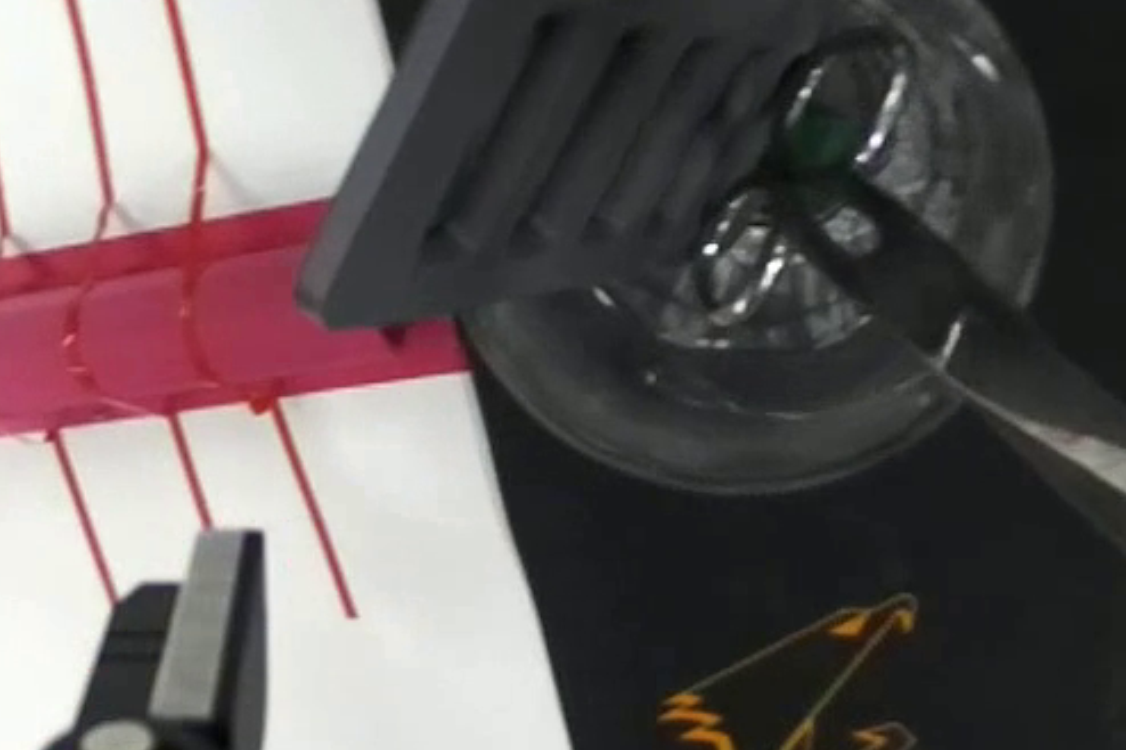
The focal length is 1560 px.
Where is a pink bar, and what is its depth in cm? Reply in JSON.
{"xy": [142, 322], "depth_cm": 35.2}
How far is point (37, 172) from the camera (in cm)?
37.0
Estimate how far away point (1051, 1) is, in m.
0.294
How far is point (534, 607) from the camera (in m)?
0.361
